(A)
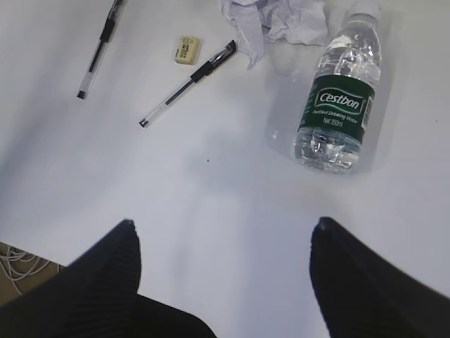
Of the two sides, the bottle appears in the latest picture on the right.
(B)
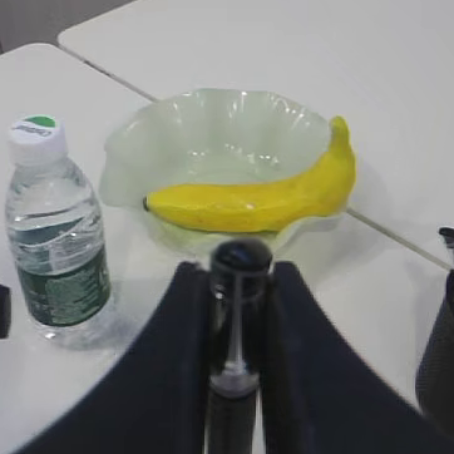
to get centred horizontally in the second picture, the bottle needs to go right.
